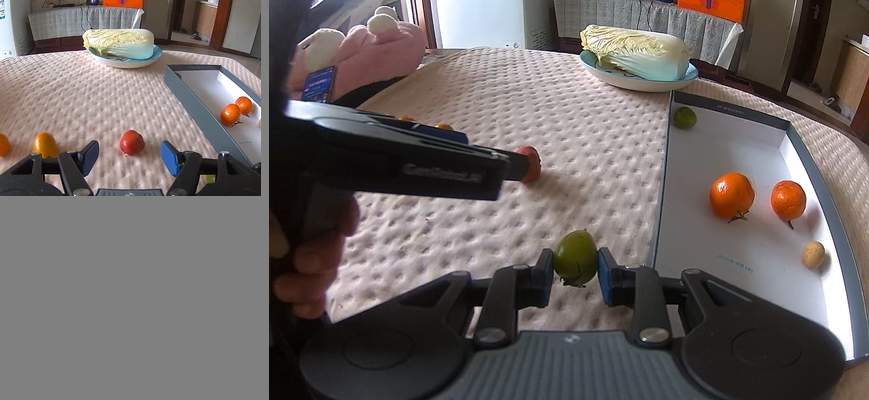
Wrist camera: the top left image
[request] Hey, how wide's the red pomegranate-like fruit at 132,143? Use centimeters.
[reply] roughly 3.1 cm
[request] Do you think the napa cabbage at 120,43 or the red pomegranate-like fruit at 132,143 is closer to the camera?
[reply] the red pomegranate-like fruit
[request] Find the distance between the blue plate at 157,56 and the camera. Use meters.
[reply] roughly 0.426 m
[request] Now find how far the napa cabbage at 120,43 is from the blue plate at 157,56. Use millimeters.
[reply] roughly 106 mm
